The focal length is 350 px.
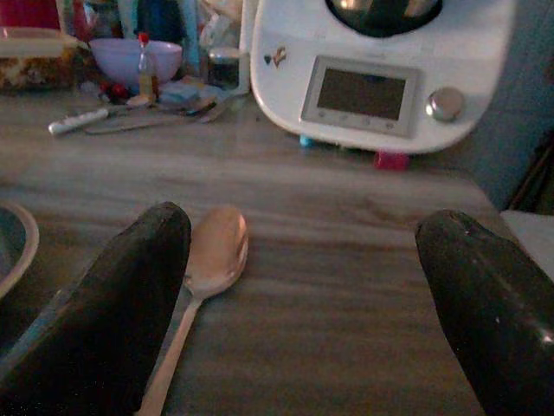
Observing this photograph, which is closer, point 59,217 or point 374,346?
point 374,346

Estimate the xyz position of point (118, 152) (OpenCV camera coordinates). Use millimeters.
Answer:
(-159, -50, 347)

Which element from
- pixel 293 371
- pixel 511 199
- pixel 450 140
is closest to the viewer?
pixel 293 371

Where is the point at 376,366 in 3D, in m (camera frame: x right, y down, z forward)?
(0.047, 0.076, 0.162)

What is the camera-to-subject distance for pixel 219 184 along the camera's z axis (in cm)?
30.9

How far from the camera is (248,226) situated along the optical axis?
249mm

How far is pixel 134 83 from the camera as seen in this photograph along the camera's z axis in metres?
0.517

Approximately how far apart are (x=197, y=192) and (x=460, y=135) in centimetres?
28.6

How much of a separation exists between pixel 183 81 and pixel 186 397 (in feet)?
1.698

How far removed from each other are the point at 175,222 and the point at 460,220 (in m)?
0.070

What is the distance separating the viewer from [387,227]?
0.270 metres

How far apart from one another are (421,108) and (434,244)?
33.9cm

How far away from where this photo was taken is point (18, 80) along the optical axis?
1.553 feet

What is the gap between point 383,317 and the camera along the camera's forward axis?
18.7cm

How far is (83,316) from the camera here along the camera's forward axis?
0.058 metres

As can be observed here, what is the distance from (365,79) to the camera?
1.304 ft

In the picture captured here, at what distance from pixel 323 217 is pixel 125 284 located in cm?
21.9

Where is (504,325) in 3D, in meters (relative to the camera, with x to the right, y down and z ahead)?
(0.042, 0.022, 0.063)

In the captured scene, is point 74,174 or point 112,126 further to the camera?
point 112,126

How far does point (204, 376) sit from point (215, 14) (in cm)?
57.9

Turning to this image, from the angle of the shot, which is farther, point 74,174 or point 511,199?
point 511,199

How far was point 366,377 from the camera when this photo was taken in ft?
0.513

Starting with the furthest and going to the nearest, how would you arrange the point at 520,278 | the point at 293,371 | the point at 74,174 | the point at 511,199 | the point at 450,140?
the point at 511,199
the point at 450,140
the point at 74,174
the point at 293,371
the point at 520,278
